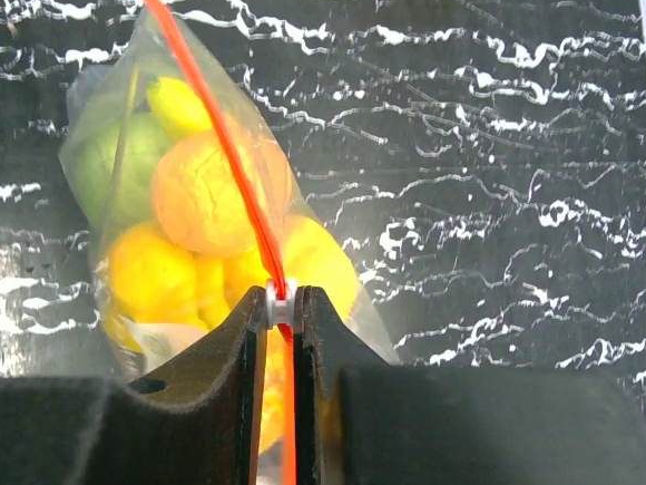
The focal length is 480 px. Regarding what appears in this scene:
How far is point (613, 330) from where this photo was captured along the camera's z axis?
53.8 centimetres

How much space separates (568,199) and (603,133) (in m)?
0.097

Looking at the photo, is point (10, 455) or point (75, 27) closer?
point (10, 455)

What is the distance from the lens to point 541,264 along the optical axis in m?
0.503

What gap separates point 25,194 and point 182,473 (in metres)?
0.338

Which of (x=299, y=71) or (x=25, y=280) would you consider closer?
(x=25, y=280)

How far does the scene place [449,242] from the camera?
0.459 meters

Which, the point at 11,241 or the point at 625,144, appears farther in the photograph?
the point at 625,144

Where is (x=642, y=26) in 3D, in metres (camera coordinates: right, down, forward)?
(0.384, -0.260, 0.584)

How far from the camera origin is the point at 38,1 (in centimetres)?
33.4

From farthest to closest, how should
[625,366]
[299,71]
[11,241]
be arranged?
1. [625,366]
2. [299,71]
3. [11,241]

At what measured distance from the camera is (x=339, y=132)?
42.0 cm

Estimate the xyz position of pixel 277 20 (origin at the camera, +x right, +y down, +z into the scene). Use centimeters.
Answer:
(-3.8, -18.7, 40.3)

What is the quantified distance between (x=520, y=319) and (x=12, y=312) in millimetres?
442

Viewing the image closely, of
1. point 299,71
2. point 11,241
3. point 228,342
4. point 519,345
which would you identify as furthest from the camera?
point 519,345

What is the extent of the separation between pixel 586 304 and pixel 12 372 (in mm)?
534

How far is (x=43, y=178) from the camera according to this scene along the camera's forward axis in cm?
33.0

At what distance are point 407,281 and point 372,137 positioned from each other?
133 millimetres

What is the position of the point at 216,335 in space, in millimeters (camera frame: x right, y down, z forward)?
(-22, 19, 99)

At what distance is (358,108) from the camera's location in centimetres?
42.9

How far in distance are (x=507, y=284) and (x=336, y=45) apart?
0.281 meters

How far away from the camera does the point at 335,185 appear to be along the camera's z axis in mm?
416

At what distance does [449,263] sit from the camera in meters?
0.458
